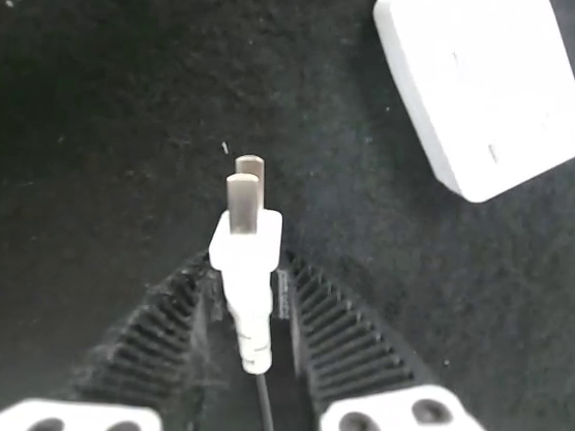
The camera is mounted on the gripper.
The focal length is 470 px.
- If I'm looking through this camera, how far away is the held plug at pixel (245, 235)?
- 10.8 centimeters
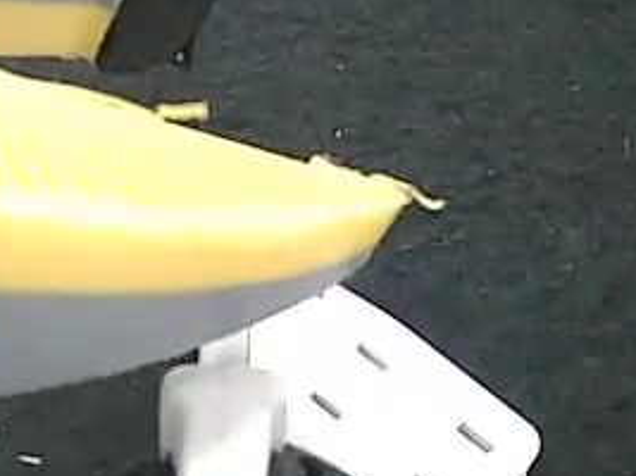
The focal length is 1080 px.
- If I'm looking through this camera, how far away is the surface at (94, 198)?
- 10.1 centimeters
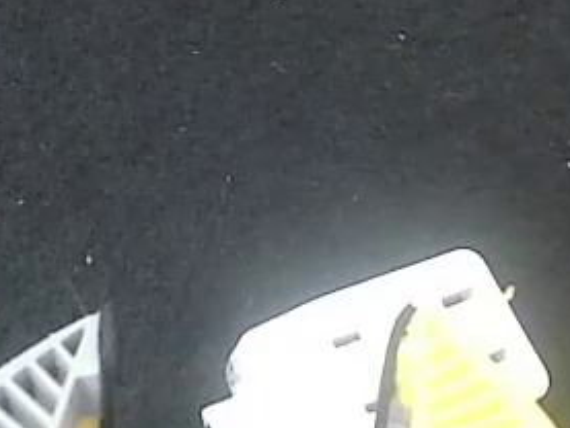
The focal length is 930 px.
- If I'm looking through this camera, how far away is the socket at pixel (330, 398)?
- 15.5 centimeters
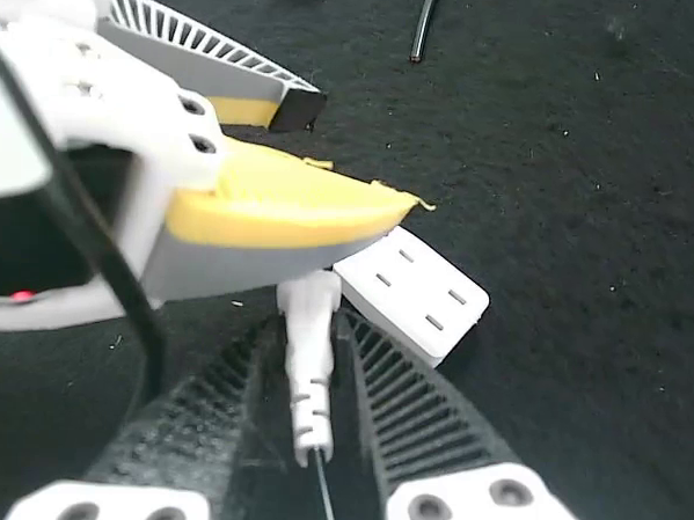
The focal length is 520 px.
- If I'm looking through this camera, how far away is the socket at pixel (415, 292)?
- 17.0 centimeters
